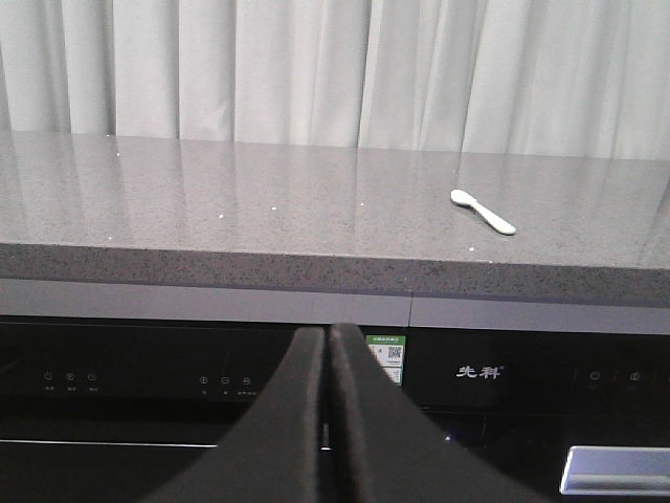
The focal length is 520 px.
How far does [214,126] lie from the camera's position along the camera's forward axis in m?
1.130

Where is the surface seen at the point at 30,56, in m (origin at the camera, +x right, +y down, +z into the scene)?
(-0.618, -0.371, 1.116)

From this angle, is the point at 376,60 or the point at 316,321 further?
the point at 376,60

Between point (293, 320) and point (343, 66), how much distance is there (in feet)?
2.228

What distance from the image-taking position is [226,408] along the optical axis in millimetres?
616

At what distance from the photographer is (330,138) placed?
1141 mm

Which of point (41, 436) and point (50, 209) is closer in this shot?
point (41, 436)

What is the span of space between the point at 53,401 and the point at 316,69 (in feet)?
2.542

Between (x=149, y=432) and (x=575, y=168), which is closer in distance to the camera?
(x=149, y=432)

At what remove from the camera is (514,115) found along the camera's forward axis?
1134mm

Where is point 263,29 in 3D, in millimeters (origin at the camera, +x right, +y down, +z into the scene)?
(-120, -409, 1066)

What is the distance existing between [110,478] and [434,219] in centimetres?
50.7

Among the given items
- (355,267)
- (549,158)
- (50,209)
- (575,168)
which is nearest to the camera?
(355,267)

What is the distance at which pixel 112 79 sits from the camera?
113.2 cm

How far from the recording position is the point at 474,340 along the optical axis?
59.1cm

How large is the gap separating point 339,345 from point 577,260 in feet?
1.722

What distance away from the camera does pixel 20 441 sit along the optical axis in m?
0.596

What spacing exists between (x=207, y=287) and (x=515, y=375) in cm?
36.4

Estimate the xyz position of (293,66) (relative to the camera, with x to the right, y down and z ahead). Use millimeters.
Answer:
(-60, -346, 1102)

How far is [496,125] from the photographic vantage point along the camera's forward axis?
3.683 ft

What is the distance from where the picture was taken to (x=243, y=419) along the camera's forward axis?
0.263 feet

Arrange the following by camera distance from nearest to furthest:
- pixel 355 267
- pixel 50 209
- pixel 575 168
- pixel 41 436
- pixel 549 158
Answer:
pixel 355 267 → pixel 41 436 → pixel 50 209 → pixel 575 168 → pixel 549 158

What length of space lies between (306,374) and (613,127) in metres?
1.250
